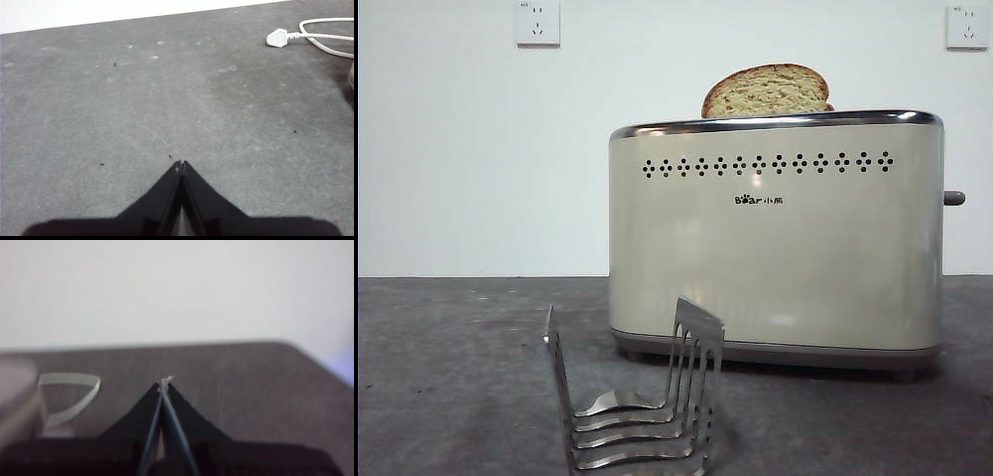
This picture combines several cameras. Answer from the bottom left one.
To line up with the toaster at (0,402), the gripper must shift left.
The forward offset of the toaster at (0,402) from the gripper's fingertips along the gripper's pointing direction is 5.7cm.
